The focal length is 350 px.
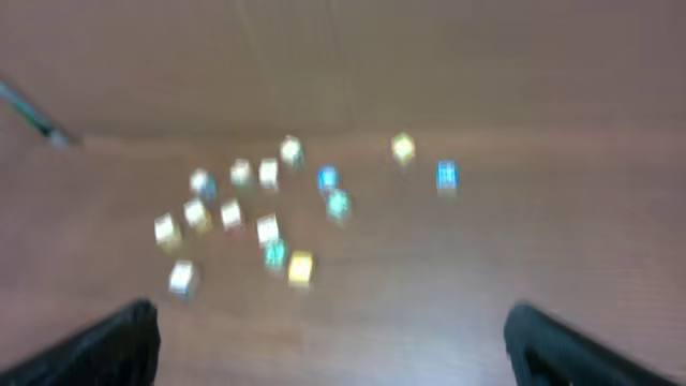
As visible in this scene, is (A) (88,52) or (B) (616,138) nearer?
(B) (616,138)

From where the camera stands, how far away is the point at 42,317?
0.555m

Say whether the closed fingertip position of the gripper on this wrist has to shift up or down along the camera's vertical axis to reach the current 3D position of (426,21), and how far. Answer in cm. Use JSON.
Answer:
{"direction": "up", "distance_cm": 27.3}

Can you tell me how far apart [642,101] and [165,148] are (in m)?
0.883

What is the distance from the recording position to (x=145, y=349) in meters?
0.087

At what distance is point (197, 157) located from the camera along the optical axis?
72.9cm

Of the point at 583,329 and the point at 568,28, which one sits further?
the point at 568,28

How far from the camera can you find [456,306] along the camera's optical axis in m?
0.435

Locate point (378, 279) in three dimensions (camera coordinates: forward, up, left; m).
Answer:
(0.478, -0.120, -0.054)

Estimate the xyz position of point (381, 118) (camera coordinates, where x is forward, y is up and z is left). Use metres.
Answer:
(0.643, 0.135, -0.076)

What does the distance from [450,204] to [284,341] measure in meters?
0.308

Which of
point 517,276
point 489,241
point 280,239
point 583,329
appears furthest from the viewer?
point 280,239

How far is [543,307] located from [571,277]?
0.056m

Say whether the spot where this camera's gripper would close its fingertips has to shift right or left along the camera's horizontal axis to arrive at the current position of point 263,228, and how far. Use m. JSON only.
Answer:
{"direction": "left", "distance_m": 0.118}

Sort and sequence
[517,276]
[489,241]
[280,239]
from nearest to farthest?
[517,276], [489,241], [280,239]

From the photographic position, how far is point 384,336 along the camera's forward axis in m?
0.430

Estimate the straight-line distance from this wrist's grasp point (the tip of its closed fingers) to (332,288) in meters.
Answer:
0.401

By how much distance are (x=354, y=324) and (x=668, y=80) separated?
1.818 feet

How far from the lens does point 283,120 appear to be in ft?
2.299

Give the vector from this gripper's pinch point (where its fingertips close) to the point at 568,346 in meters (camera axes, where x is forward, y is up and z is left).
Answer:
(-0.024, 0.003, -0.047)

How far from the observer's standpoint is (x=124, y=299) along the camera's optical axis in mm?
544

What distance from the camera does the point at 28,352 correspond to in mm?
521

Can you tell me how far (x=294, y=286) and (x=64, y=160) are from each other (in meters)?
0.721

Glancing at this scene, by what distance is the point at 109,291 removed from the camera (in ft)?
1.840

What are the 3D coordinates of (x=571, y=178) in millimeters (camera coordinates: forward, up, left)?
(512, 19, -344)

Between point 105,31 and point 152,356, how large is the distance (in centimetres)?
73.8

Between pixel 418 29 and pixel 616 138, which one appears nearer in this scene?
pixel 418 29
